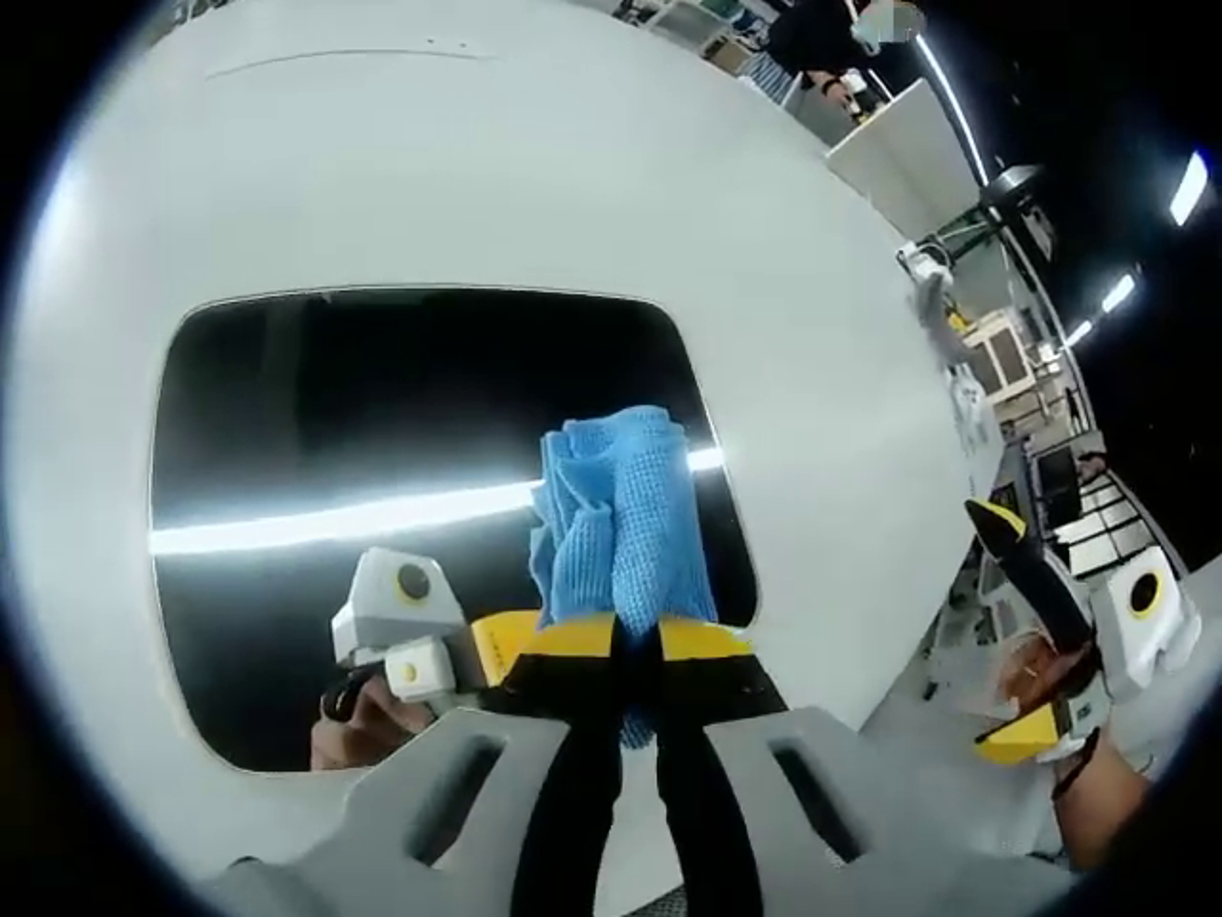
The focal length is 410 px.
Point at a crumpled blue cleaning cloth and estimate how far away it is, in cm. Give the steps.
Pixel: (615, 520)
Edges: (531, 542), (698, 512)
Size in pixels = √((698 - 531)² + (542 - 512)²) = 170 px
Actual size ≈ 5.7 cm
Distance = focal length · actual size / size in pixels = 410 · 5.7 / 170 = 13.7 cm
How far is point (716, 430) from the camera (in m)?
0.19
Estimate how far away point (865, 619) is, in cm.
21.4
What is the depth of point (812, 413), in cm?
24.7
